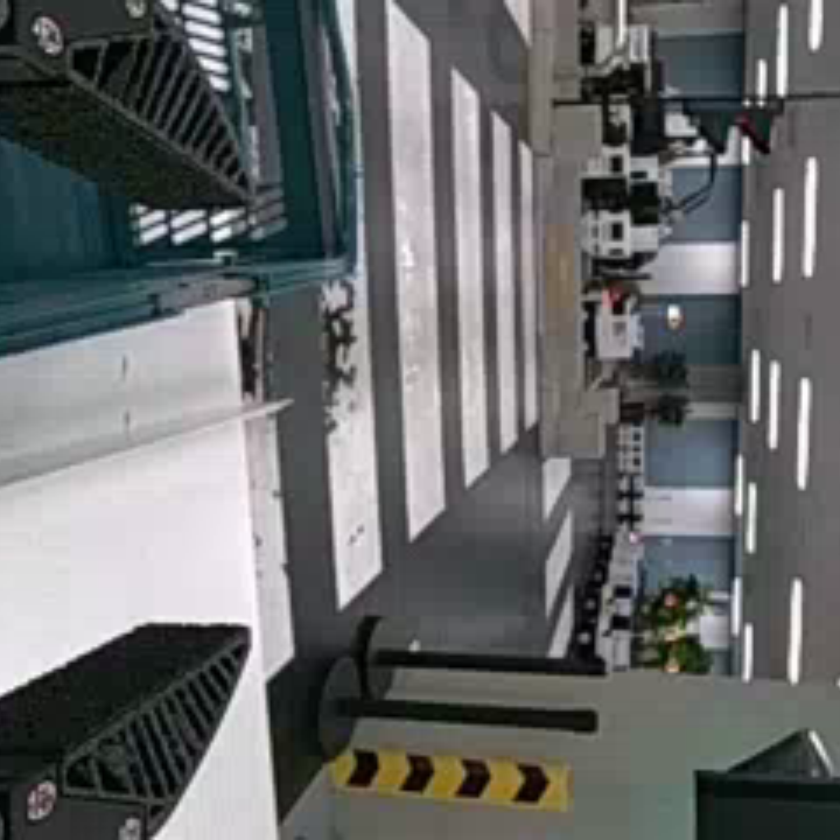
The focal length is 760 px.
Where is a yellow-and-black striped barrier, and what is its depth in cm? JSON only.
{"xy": [523, 785], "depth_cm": 239.4}
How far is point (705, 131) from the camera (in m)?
6.051
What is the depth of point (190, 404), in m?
0.576
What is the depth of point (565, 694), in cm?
295.8
